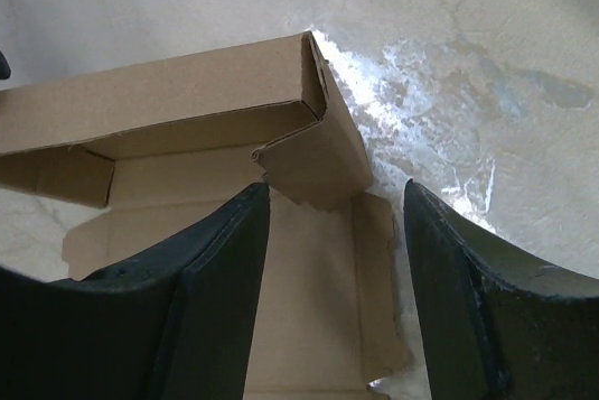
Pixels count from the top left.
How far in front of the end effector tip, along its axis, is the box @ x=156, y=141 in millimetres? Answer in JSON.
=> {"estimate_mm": 46}
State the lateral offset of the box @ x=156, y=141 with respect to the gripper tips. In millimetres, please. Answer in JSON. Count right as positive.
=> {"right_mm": -83}
